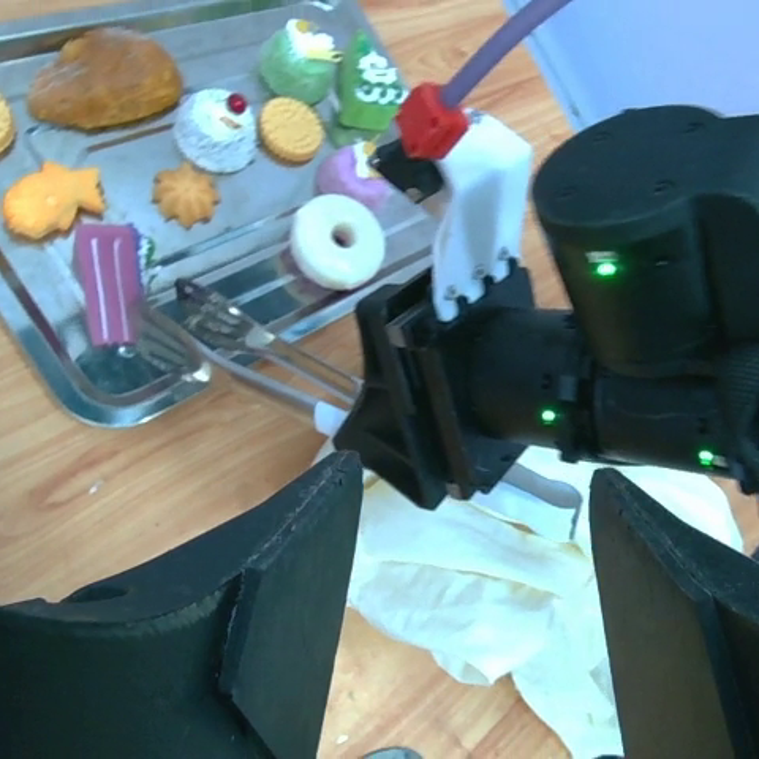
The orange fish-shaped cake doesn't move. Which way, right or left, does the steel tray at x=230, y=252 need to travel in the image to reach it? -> left
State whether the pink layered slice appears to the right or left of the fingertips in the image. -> left
